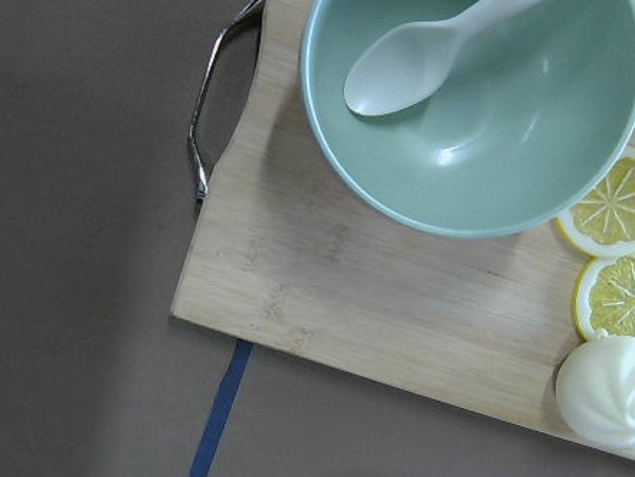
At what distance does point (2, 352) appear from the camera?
0.34 m

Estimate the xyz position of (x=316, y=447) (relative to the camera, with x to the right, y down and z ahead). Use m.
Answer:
(-0.001, 0.112, 0.356)

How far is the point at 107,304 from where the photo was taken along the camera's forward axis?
0.34 metres

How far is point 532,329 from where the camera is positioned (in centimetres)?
35.5

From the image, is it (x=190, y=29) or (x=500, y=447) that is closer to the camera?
(x=190, y=29)

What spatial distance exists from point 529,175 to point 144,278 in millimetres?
193

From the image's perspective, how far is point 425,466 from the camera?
0.36m

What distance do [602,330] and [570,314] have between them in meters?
0.02

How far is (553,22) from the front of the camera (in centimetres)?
29.8

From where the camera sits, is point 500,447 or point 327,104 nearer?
point 327,104

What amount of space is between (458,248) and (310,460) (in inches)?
5.41

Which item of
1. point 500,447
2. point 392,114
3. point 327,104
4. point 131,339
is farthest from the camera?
point 500,447

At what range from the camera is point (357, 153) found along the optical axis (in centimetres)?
29.8

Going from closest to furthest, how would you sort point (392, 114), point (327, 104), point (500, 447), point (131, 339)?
point (327, 104) → point (392, 114) → point (131, 339) → point (500, 447)

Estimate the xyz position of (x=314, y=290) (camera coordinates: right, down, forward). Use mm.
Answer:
(-2, 27, 341)

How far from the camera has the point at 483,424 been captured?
0.36 m

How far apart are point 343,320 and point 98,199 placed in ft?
0.46

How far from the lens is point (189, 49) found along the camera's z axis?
33.4cm

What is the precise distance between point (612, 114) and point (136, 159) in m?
0.22

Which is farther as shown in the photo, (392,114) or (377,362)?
(377,362)

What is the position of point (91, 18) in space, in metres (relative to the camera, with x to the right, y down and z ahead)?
(-0.112, -0.110, 0.328)

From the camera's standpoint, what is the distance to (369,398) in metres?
0.36

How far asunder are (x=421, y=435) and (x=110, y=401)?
0.17 m
